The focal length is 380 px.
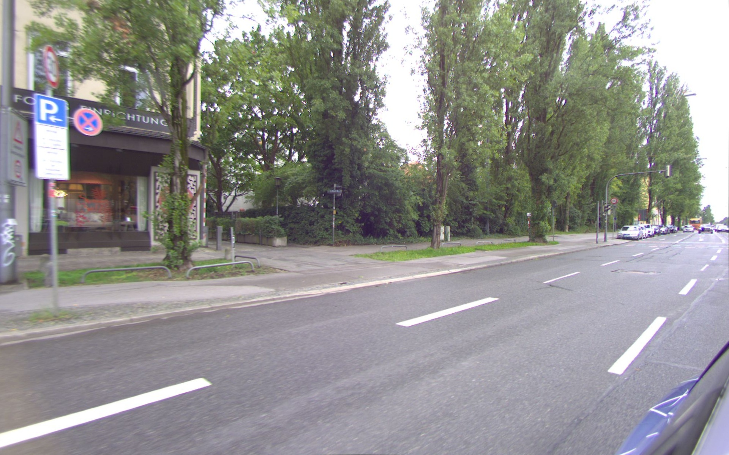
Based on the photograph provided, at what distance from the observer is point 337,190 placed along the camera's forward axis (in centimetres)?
2105

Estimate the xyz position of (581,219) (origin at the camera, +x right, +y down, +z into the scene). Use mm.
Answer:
(29131, -434, 49462)

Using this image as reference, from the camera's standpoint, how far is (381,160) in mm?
24055

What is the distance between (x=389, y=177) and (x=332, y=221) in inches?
161

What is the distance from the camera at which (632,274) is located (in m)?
10.9

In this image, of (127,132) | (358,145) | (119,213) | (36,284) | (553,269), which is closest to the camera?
(36,284)

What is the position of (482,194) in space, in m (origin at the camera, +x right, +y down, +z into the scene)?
(11.34, -2.55, 34.78)

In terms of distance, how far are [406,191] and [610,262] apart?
46.6 ft

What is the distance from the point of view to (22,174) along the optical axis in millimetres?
13093

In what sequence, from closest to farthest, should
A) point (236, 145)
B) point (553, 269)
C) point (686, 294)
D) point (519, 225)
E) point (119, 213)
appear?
point (686, 294)
point (553, 269)
point (119, 213)
point (236, 145)
point (519, 225)

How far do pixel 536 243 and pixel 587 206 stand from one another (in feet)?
114

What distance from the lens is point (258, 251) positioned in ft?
58.0

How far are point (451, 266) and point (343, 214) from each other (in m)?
9.98

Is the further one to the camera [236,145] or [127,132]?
[236,145]

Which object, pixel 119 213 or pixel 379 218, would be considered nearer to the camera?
pixel 119 213

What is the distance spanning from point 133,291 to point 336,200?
49.0ft

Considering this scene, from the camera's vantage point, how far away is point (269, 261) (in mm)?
13816

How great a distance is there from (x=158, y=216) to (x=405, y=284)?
729 centimetres

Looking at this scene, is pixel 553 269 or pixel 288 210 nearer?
pixel 553 269

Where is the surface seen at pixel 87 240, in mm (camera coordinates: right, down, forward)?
(-10349, 630, 14335)

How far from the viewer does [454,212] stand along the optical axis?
29394 millimetres

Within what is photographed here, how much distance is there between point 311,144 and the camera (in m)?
23.1

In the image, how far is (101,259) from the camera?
1323cm
